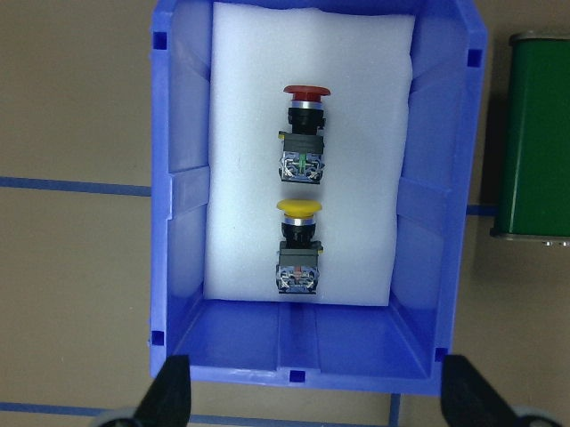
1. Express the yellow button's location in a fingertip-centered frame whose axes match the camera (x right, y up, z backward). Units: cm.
[-0.5, 6.3, -18.3]
